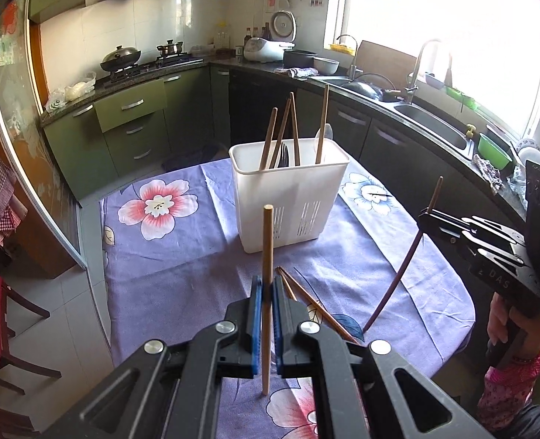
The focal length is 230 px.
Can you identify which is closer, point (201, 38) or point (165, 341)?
point (165, 341)

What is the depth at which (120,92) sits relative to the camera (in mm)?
998

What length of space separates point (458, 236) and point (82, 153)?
5.861ft

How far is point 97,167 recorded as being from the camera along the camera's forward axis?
1.265m

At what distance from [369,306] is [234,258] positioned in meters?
0.219

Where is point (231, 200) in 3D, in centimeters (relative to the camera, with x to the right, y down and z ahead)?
(-7.2, -3.6, 42.7)

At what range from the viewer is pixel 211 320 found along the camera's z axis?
27.1cm

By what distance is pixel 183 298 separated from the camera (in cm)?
28.9

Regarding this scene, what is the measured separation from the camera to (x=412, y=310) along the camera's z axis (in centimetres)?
28.9

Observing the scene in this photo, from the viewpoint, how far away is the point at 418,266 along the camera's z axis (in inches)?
13.72

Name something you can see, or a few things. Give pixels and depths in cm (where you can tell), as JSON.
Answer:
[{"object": "purple floral tablecloth", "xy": [179, 266], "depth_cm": 32.3}, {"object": "white slotted utensil holder", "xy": [290, 203], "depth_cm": 28.6}, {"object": "pale wooden chopstick", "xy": [267, 244]}, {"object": "sink", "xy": [434, 126], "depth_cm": 83.8}]

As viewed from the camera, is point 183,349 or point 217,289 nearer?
point 183,349

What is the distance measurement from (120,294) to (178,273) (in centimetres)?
10.3

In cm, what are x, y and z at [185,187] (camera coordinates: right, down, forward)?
(-17.6, -6.6, 44.6)

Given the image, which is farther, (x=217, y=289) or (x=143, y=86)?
(x=143, y=86)

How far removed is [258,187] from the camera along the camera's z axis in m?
0.250

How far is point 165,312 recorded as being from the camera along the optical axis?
0.887 ft

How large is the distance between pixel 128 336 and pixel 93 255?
123.7 centimetres
